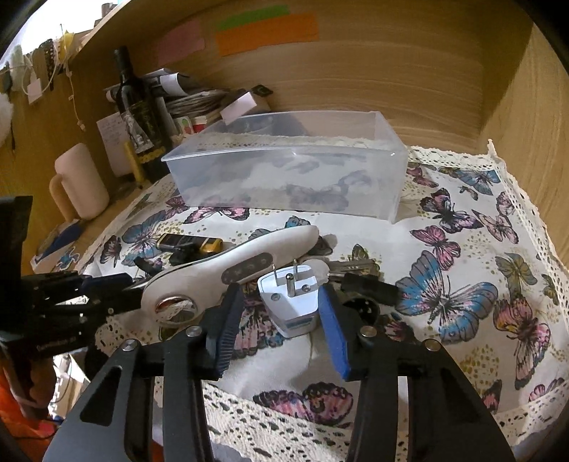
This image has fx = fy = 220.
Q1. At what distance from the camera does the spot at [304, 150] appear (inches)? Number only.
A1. 7.1

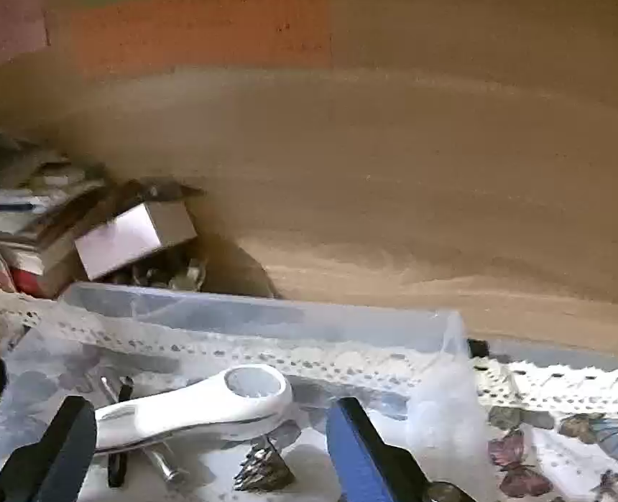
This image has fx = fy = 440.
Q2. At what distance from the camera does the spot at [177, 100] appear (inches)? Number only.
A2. 12.7

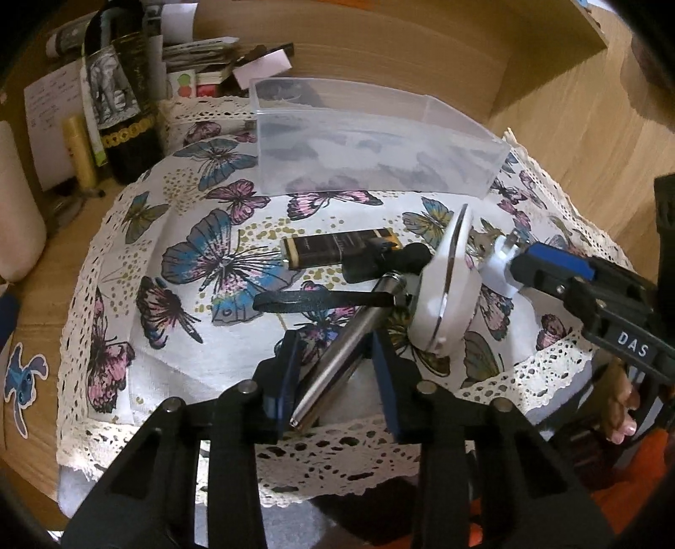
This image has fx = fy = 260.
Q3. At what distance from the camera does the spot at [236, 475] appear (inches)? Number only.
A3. 1.6

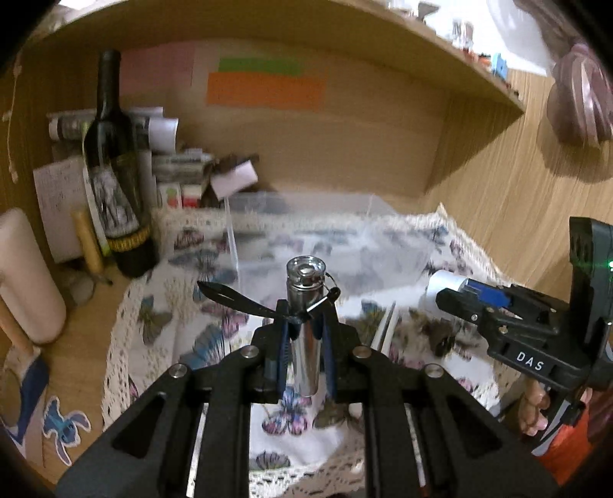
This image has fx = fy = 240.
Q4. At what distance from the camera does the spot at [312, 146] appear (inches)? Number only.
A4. 16.6

